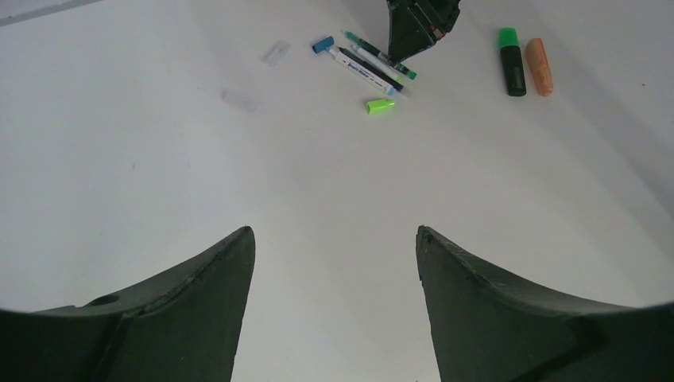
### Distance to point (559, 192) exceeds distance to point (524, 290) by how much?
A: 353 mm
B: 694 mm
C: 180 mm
A

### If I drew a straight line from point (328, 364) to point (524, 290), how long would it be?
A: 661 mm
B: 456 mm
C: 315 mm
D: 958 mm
C

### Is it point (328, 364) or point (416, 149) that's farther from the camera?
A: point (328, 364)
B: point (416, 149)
B

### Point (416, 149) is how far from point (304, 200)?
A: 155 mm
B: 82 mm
A

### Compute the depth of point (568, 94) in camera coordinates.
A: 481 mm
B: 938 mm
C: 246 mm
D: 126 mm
A

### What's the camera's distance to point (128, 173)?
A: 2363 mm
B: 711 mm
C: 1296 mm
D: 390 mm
D

